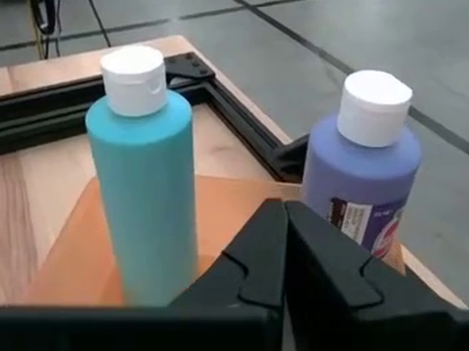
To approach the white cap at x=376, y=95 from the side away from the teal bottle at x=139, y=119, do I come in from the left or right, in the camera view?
Right

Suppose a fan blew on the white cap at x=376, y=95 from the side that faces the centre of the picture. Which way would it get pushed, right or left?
Right

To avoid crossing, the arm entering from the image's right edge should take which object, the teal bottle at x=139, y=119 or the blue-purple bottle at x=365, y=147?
The blue-purple bottle

